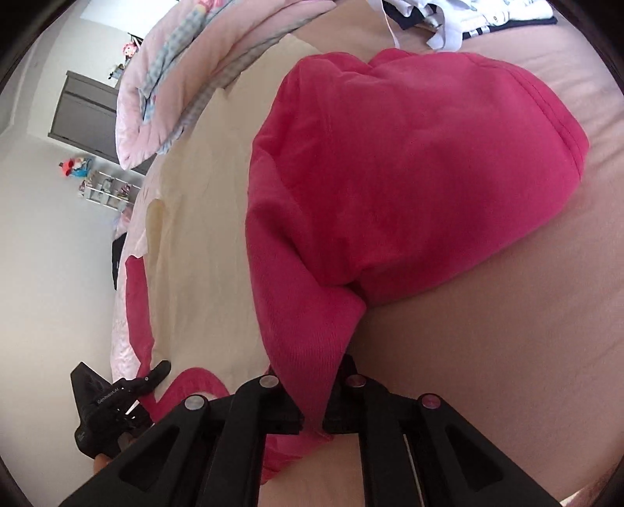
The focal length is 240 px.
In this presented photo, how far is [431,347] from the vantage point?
3.95 inches

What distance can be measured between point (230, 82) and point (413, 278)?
2.294 feet

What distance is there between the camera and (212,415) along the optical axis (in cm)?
6.4

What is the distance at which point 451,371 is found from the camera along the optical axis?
0.298 feet

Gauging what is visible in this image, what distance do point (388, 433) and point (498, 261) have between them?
0.294ft

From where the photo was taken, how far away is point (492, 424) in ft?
0.23

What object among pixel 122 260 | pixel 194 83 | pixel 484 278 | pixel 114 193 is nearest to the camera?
pixel 484 278

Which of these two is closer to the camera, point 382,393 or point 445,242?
point 382,393

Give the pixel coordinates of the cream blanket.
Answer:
(202, 254)

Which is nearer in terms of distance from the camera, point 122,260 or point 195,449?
point 195,449

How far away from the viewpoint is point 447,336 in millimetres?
97

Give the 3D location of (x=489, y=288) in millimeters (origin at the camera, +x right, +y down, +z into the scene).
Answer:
(81, 8, 89)

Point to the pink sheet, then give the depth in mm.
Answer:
(506, 351), 77 mm

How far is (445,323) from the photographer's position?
0.10 meters

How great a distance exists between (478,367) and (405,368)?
0.121 ft

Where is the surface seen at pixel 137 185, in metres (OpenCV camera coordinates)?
(-1.922, -0.944, 2.028)

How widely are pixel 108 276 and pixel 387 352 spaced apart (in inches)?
95.35

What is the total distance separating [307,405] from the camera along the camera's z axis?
0.234 feet

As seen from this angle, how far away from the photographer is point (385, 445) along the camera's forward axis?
0.05 metres
